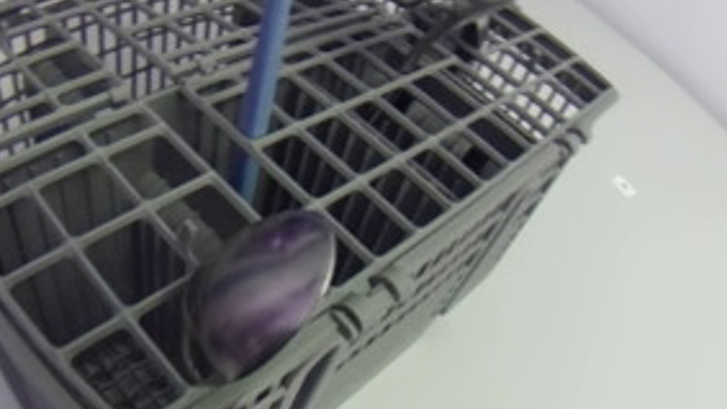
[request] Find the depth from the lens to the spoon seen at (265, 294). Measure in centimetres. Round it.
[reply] around 10 cm
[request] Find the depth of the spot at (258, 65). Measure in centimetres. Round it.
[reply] around 13 cm
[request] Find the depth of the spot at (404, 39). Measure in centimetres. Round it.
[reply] around 19 cm
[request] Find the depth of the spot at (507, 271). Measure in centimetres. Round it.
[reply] around 30 cm
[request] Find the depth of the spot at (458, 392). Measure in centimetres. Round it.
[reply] around 24 cm
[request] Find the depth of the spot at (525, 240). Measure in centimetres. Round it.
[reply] around 32 cm
